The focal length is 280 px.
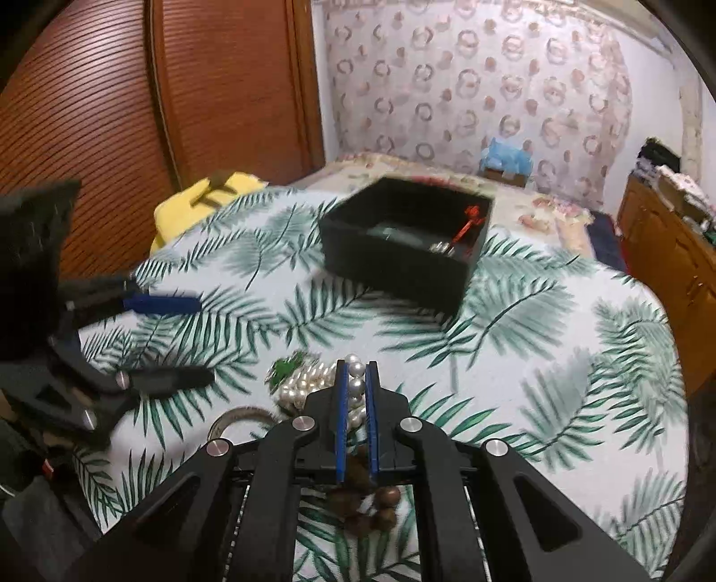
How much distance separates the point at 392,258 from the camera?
0.203 m

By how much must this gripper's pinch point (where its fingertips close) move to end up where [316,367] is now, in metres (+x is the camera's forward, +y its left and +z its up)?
(0.043, 0.027, -0.006)

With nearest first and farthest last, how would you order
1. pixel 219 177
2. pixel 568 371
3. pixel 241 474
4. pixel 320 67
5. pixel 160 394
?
pixel 241 474 < pixel 160 394 < pixel 568 371 < pixel 219 177 < pixel 320 67

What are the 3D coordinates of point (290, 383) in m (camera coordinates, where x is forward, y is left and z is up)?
(0.161, 0.040, -0.050)

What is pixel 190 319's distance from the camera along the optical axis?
23.0 centimetres

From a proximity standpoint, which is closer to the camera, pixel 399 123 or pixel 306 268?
pixel 306 268

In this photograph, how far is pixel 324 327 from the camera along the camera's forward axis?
8.36 inches

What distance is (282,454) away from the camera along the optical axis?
0.063 m

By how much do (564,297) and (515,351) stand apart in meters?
0.097

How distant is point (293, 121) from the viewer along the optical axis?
43.38 inches

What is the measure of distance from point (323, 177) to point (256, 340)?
3.685ft

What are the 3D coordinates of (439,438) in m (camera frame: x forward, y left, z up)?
(0.072, -0.024, -0.040)

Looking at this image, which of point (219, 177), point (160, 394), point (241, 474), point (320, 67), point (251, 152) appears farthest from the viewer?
point (320, 67)

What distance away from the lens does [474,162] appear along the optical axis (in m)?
1.722

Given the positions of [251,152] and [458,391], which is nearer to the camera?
[458,391]

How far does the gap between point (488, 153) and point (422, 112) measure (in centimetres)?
56.8

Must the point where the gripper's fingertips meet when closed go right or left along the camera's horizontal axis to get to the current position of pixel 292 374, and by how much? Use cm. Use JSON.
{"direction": "left", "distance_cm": 4.3}

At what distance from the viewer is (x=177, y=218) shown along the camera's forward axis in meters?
0.548

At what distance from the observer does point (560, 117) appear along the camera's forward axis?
1.150 meters

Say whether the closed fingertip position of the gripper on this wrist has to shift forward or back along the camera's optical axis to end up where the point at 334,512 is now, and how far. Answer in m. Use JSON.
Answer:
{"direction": "back", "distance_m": 0.025}

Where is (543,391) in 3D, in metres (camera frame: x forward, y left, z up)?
(0.151, -0.129, -0.062)

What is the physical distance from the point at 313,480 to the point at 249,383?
5.14 inches

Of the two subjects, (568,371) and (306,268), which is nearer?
(568,371)

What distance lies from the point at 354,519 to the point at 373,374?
79 millimetres

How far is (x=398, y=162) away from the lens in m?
1.320

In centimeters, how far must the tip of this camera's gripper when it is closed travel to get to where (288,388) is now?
5.2
